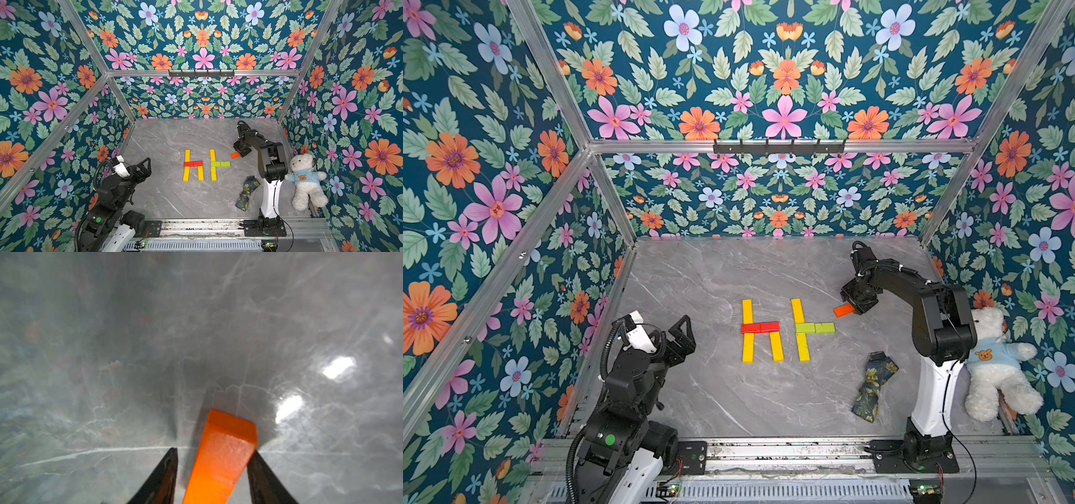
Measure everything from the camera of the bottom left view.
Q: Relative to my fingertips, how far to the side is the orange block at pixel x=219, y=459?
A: Right 0.3 inches.
